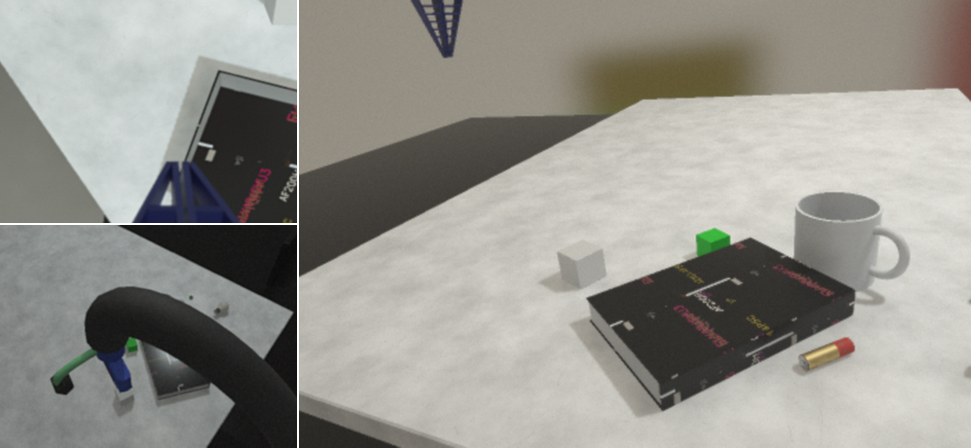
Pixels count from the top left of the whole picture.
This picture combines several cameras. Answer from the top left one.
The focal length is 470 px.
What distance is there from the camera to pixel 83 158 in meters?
0.48

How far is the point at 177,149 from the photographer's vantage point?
468 mm

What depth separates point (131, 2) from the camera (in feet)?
1.28

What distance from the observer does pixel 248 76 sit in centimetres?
41.9

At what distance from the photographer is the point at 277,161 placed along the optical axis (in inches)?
16.99

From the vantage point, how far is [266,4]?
0.37 m

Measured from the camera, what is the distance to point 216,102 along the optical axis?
40.1 centimetres
